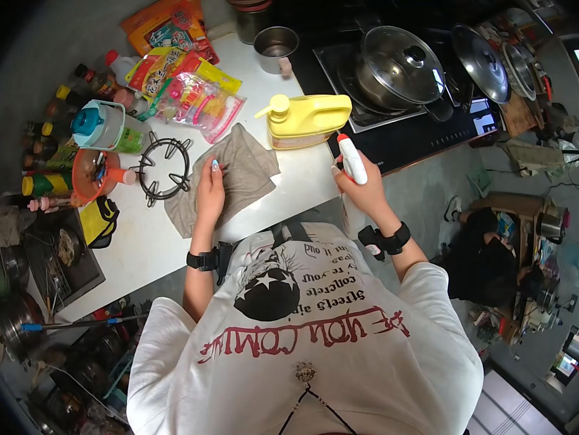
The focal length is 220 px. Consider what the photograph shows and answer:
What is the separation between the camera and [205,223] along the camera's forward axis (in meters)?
0.395

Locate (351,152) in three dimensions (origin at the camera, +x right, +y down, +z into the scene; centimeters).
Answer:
(8.9, -9.5, 30.6)

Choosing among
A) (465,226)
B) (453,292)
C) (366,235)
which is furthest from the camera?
(453,292)

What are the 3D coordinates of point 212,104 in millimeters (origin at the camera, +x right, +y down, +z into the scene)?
(-194, -284, 486)

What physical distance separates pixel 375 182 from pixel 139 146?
54.8 centimetres

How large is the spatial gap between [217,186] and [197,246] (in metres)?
0.117

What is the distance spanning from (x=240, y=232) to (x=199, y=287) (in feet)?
0.692

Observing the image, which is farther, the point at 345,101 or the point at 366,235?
the point at 366,235

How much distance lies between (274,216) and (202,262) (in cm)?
23.0

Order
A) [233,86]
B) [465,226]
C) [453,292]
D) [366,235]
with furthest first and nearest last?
1. [453,292]
2. [465,226]
3. [233,86]
4. [366,235]

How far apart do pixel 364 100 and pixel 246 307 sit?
55.8cm

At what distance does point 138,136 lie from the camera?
43.0cm

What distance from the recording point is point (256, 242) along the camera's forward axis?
505 millimetres

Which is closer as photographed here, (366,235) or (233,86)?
(366,235)

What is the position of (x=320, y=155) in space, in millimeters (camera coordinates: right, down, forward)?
(75, -153, 535)

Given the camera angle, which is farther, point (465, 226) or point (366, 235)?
point (465, 226)

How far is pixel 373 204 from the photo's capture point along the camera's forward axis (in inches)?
13.08

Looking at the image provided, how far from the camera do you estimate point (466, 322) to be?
1.595 meters

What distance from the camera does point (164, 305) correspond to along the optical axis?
276 millimetres

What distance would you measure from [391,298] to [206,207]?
0.345m

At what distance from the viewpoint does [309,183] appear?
0.542m

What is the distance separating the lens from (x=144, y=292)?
4.376 feet

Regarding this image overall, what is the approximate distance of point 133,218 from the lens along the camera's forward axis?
54.4cm
